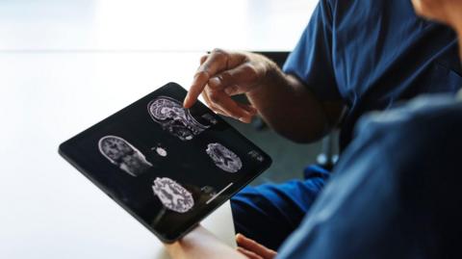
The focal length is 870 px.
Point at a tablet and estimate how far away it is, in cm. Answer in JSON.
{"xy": [166, 160], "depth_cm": 129.2}
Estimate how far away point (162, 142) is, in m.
1.31
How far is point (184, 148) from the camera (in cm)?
132.2
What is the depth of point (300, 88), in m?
1.71
